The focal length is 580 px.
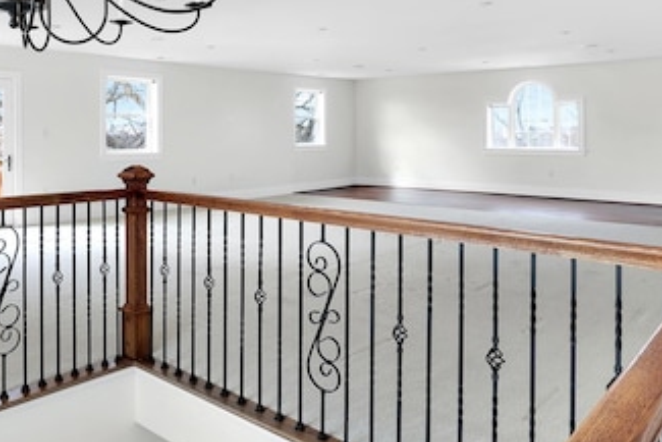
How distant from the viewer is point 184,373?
10.1 ft

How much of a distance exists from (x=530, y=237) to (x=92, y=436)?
2.34m

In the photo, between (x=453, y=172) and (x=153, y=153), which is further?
(x=453, y=172)

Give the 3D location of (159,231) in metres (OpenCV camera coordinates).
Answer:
(-2.19, 0.13, 7.18)

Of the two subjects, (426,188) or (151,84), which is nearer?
(151,84)

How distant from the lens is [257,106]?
1090 cm

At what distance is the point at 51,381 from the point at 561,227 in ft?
23.6

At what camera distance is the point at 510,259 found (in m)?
6.38

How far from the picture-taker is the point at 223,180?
10.3m

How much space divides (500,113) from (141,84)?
23.3 feet

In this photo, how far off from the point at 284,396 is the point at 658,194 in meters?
9.89

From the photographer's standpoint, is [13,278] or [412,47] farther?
[412,47]

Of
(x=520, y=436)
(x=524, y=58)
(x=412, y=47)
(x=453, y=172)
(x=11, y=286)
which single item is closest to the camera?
(x=520, y=436)

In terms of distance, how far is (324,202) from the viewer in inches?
406

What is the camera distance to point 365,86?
1332cm

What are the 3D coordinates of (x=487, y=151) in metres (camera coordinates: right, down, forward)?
(2.95, -1.45, 12.27)

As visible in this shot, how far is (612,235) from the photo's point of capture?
7.83 metres

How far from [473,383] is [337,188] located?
31.8ft

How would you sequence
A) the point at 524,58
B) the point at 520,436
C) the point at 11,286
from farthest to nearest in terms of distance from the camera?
the point at 524,58
the point at 11,286
the point at 520,436

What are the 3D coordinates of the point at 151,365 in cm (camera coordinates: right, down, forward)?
(-98, 77, 314)

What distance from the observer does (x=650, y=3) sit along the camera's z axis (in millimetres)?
5884

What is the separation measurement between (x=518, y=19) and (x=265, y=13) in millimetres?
2708

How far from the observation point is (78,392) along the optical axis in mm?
2881
